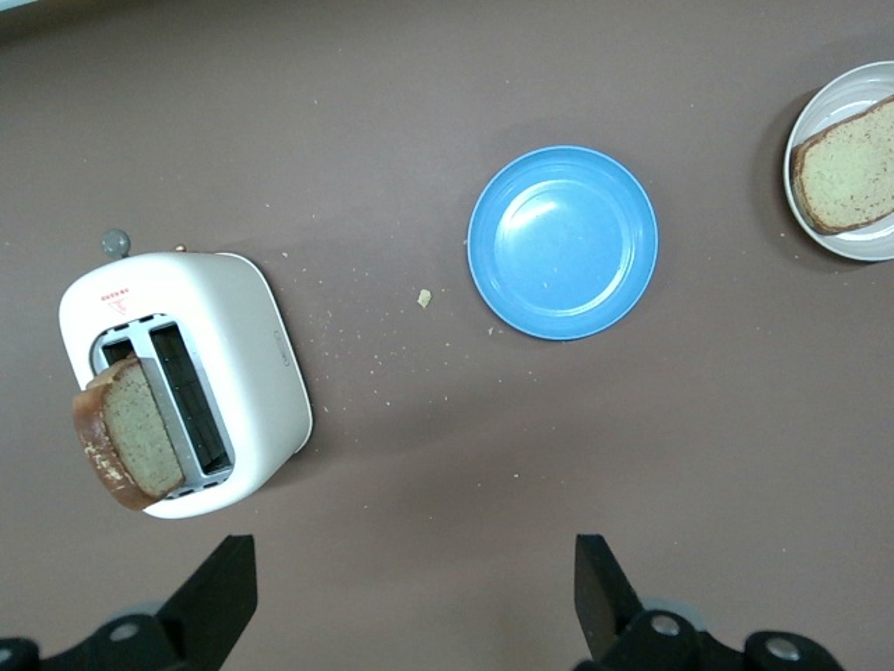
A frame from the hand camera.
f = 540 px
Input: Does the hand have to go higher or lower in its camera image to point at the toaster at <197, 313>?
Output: up
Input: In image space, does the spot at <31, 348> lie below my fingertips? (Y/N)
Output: N
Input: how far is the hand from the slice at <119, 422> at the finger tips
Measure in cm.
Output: 32.0 cm
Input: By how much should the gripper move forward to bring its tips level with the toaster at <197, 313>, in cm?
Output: 27.4 cm
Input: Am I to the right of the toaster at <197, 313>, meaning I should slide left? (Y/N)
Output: Y
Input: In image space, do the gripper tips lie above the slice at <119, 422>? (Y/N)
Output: N
